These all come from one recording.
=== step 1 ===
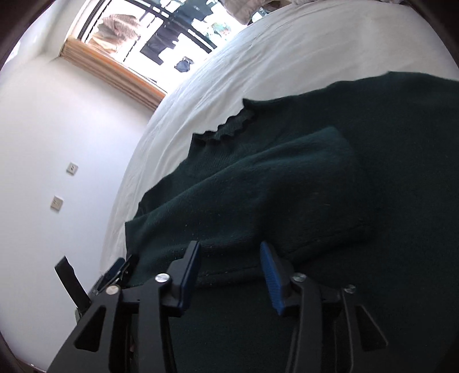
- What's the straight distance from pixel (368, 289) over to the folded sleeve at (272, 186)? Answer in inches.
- about 3.8 in
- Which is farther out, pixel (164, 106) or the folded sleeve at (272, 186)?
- pixel (164, 106)
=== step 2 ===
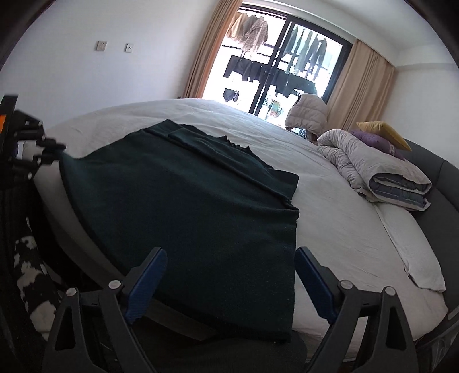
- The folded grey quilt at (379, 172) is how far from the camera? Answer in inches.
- about 27.6 in
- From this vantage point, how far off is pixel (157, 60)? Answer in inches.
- about 57.4 in
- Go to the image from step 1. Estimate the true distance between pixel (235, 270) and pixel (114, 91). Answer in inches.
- about 107.5 in
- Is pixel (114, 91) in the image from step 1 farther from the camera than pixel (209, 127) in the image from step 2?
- yes
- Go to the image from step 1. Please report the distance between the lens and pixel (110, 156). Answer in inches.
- about 57.3 in
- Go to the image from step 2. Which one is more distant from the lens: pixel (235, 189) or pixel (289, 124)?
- pixel (289, 124)
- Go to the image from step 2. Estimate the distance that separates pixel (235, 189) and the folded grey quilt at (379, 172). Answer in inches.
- about 34.3 in
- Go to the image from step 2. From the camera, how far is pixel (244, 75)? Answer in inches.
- about 98.2 in
